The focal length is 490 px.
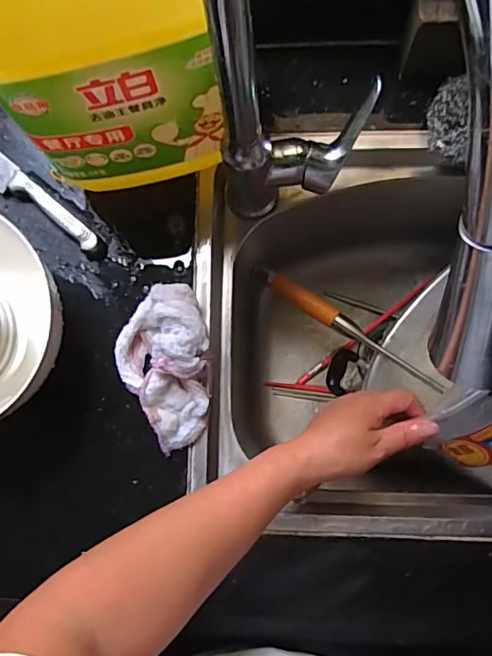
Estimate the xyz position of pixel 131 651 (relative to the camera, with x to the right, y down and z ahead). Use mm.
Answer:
(-72, 203, 286)

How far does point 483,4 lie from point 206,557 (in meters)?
0.32

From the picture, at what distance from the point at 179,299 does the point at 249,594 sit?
0.36m

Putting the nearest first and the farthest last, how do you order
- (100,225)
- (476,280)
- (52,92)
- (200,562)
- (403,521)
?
1. (476,280)
2. (200,562)
3. (52,92)
4. (403,521)
5. (100,225)

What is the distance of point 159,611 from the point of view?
30.3 centimetres

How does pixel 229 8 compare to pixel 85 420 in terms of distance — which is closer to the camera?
pixel 229 8

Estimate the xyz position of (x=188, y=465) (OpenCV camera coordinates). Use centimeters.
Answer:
(-5.6, 13.6, 46.5)

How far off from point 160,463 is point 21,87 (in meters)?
0.32

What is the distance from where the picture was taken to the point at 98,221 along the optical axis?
1.690 feet

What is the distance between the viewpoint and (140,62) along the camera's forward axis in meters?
0.35

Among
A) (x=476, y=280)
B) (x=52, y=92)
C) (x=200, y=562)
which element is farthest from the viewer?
(x=52, y=92)

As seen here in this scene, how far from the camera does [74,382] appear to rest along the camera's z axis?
48.9 centimetres

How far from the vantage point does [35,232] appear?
514 mm

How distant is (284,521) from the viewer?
0.45 meters

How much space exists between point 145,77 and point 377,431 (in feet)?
1.04

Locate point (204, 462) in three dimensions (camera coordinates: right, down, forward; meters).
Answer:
(-0.040, 0.134, 0.469)

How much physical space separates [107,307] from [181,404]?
0.408 feet

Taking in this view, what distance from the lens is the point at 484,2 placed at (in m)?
0.13

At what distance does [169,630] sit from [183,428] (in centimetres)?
18.5

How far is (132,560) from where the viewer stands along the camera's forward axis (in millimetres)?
306

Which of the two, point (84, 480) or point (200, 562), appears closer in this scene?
point (200, 562)

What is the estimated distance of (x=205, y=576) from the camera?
33.0cm
